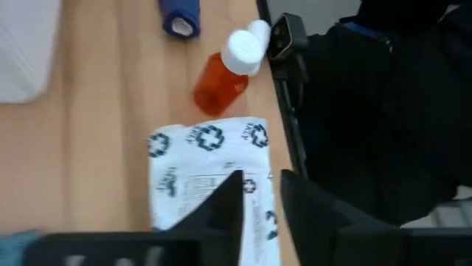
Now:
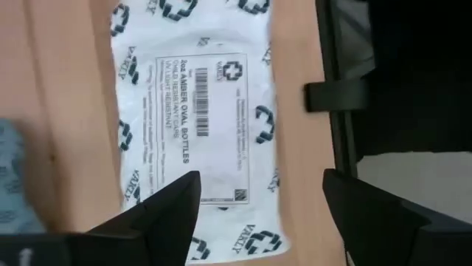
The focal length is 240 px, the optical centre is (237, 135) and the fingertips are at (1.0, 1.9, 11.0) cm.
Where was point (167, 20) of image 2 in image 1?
[201, 149]
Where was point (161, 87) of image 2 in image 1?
[195, 199]
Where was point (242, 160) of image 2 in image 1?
[258, 255]
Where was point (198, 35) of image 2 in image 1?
[225, 161]
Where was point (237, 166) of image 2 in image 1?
[255, 260]
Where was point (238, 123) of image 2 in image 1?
[254, 225]
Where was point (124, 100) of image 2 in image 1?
[161, 210]
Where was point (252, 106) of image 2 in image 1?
[263, 211]
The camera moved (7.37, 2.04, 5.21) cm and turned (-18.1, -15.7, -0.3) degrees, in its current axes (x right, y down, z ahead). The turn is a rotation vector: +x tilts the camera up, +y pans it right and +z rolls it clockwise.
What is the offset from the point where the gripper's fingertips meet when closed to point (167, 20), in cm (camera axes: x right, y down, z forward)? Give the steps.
Same point in image 1: (201, 149)
Lens distortion: small
Without the rotation = (201, 149) rotated by (18.1, 15.7, 0.3) degrees = (268, 71)
Shift in x = 268 - 167 = 101 px
Pixels from centre = 268 - 237 = 31 px
Depth = (focal length * move right - pixels from centre * move ahead) / shift = (240 * 7.37 - 31 * 5.21) / 101 = (1768.8 - 161.51) / 101 = 1607.29 / 101 = 15.9 cm
Right of the camera = (x - centre x) * depth / focal length = (167 - 237) * 15.9 / 240 = -4.6 cm
Down from the camera = (y - centre y) * depth / focal length = (20 - 135) * 15.9 / 240 = -7.6 cm
Offset = (right, down, depth) - fingertips = (-4.6, -7.6, 15.9) - (1.0, 1.9, 11.0) = (-5.6, -9.5, 4.9) cm
Between the fingers? no
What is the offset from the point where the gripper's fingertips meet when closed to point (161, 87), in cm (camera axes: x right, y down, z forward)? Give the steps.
Same point in image 1: (195, 199)
Lens distortion: small
Without the rotation = (195, 199) rotated by (18.1, 15.7, 0.3) degrees = (262, 121)
Shift in x = 262 - 161 = 101 px
Pixels from centre = 262 - 237 = 25 px
Depth = (focal length * move right - pixels from centre * move ahead) / shift = (240 * 7.37 - 25 * 5.21) / 101 = (1768.8 - 130.25) / 101 = 1638.55 / 101 = 16.2 cm
Right of the camera = (x - centre x) * depth / focal length = (161 - 237) * 16.2 / 240 = -5.1 cm
Down from the camera = (y - centre y) * depth / focal length = (87 - 135) * 16.2 / 240 = -3.2 cm
Offset = (right, down, depth) - fingertips = (-5.1, -3.2, 16.2) - (1.0, 1.9, 11.0) = (-6.1, -5.1, 5.2) cm
Between the fingers? no
